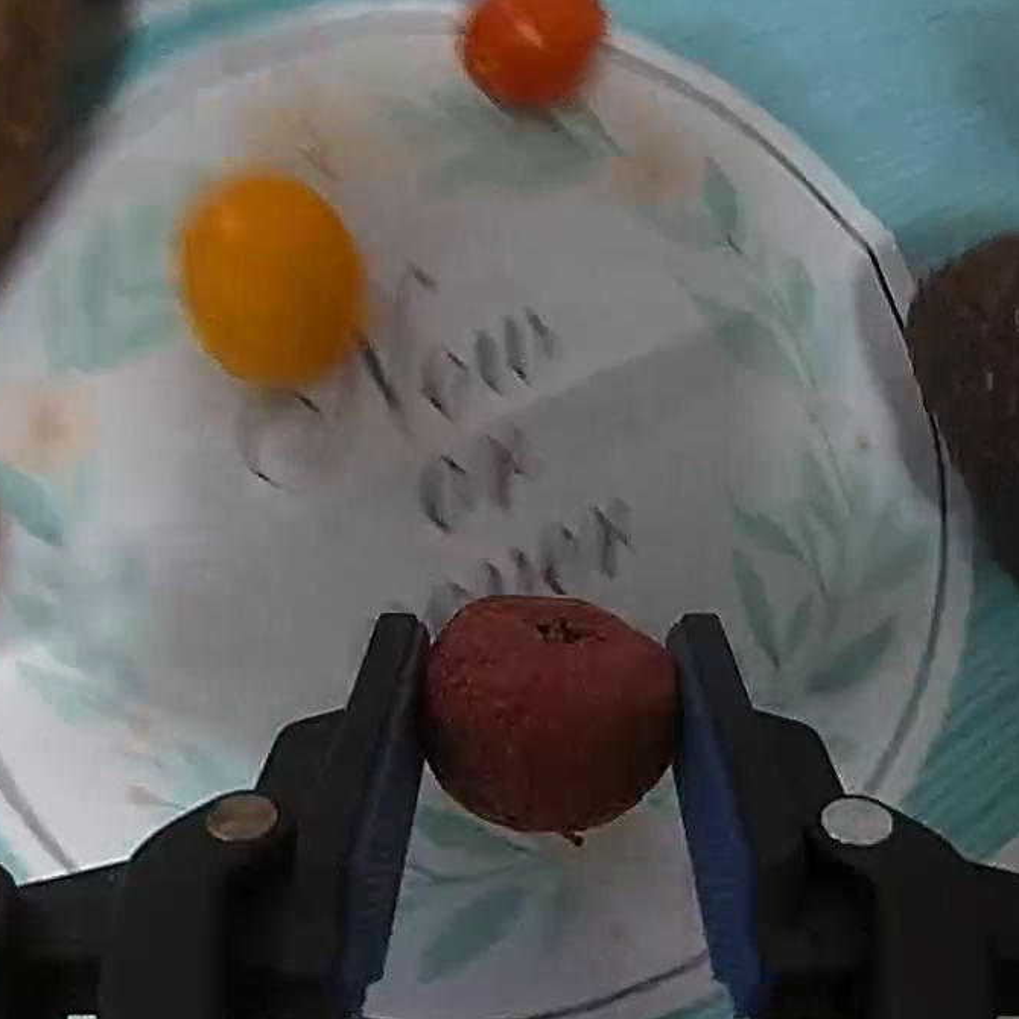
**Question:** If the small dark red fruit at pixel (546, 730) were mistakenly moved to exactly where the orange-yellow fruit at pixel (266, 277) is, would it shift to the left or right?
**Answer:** left

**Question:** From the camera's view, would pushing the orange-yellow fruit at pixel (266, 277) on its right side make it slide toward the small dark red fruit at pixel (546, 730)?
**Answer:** no

